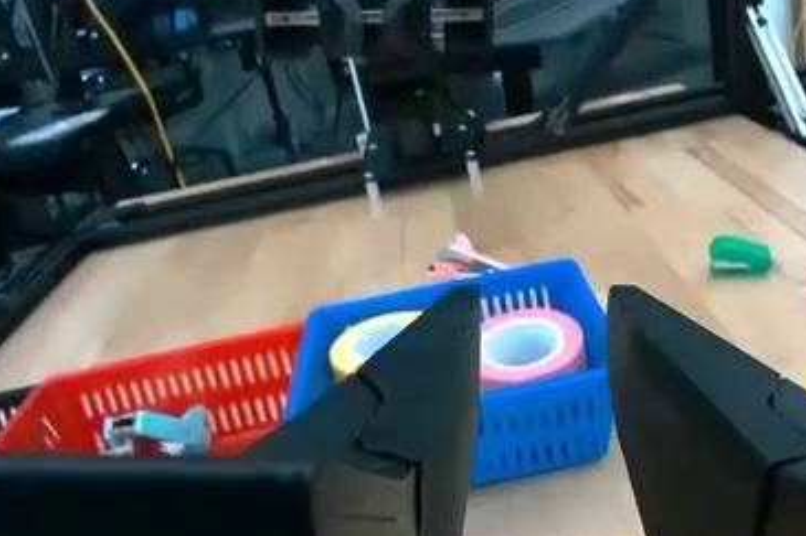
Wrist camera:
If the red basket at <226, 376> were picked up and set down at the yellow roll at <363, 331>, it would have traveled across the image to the right.
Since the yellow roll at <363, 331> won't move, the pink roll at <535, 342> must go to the left in the image to meet it.
